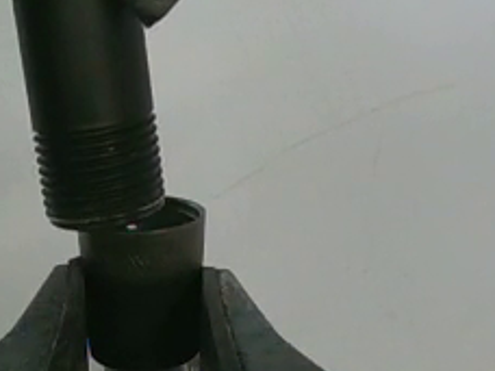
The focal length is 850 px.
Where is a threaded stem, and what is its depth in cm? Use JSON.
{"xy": [103, 172], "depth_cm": 13.6}
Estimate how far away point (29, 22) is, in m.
0.131
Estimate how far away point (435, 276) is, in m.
0.496
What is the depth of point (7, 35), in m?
0.403
